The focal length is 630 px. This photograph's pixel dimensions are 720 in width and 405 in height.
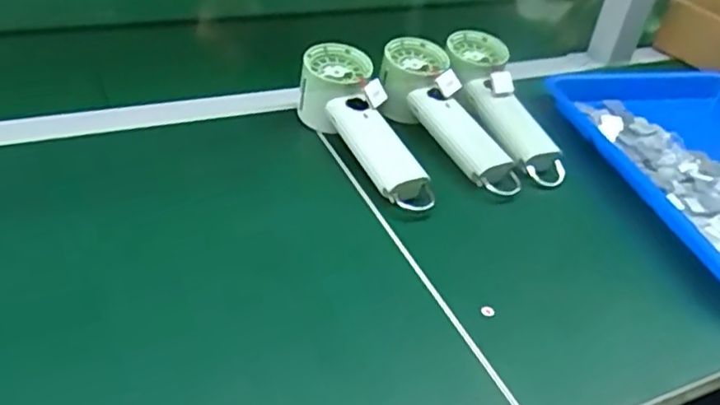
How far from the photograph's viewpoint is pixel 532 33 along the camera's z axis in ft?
6.506

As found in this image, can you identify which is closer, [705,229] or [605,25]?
[705,229]

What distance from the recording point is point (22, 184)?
515mm

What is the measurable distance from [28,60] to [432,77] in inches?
19.89

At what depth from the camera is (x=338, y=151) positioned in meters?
0.613

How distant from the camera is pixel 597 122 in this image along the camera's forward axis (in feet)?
2.143

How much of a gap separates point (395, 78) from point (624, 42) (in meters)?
0.358

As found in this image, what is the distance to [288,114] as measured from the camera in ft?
2.069

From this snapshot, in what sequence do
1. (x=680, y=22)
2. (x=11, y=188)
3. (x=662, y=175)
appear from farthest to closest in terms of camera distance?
(x=680, y=22) → (x=662, y=175) → (x=11, y=188)

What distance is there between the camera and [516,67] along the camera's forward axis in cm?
77.4

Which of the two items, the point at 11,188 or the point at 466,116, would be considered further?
the point at 466,116

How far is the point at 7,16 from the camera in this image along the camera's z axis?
0.988m

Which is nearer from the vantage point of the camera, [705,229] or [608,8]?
[705,229]

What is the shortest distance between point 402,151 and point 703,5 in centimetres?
57.4

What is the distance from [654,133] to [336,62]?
33.4 centimetres

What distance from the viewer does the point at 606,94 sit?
0.717 metres

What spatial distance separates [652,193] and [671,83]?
0.783ft

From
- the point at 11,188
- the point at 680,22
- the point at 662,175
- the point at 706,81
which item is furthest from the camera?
the point at 680,22

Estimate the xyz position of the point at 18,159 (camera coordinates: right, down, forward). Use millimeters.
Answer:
(-287, -36, 531)

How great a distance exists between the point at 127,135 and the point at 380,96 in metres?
0.232

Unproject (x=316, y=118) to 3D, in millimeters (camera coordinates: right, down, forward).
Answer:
(-41, -81, 604)

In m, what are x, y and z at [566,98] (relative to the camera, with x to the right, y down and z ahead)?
(0.227, -0.115, 0.696)

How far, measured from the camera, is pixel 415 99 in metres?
0.605
